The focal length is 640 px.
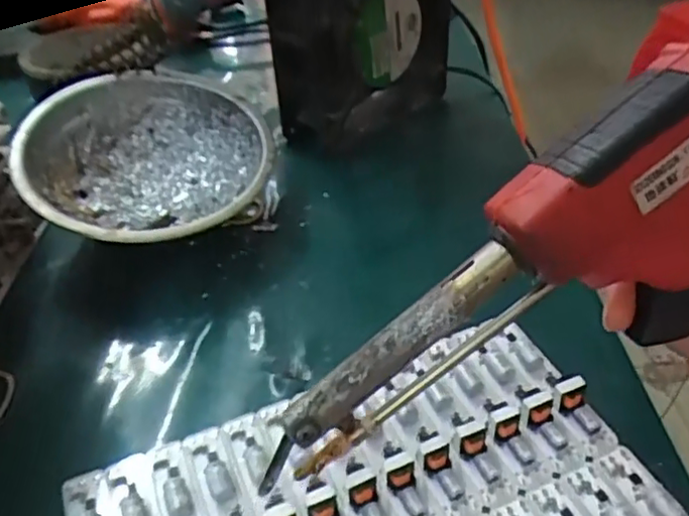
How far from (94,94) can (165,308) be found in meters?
0.151

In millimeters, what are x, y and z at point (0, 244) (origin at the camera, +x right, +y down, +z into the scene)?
(-189, -7, 356)

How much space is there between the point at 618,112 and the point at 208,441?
0.615 ft

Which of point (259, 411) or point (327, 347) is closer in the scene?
point (259, 411)

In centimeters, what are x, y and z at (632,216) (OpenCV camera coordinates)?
(8.1, -1.2, 18.1)

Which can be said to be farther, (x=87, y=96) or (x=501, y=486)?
(x=87, y=96)

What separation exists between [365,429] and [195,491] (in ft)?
0.241

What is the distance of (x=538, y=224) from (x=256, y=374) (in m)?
0.150

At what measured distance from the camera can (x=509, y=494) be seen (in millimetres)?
229

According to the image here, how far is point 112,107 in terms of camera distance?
1.265ft

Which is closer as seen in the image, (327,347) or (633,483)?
(633,483)

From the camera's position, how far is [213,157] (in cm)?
37.9

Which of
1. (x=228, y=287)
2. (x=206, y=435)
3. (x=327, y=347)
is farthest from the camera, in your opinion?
(x=228, y=287)

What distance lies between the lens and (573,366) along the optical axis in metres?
0.265

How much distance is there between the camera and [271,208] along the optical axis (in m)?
0.373

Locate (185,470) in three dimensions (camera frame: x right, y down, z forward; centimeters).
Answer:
(-6.0, 7.9, 24.2)

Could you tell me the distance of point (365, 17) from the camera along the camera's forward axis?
419 millimetres

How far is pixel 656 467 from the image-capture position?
0.236 m

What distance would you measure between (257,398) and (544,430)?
114 millimetres

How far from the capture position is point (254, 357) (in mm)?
288

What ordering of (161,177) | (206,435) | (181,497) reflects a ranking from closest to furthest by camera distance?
(181,497) < (206,435) < (161,177)

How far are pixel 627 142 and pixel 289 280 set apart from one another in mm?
190

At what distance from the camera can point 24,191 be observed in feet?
1.056
